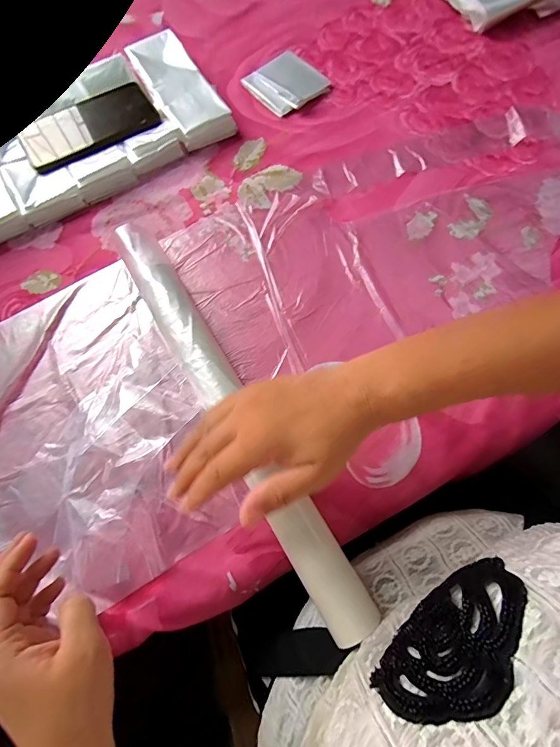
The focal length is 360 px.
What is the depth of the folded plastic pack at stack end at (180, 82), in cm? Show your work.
Endpoints: (142, 39), (217, 142)
Actual span ≈ 15.9 cm
Span in pixels = √((217 - 142)² + (142 - 39)²) = 127 px
Distance from the camera = focal length × actual span / span in pixels = 360 × 15.9 / 127 = 45.1 cm
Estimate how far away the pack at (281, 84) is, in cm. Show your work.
Endpoints: (259, 102), (314, 67)
Actual span ≈ 8.4 cm
Span in pixels = √((314 - 259)² + (102 - 67)²) = 65 px
Distance from the camera = focal length × actual span / span in pixels = 360 × 8.4 / 65 = 46.5 cm
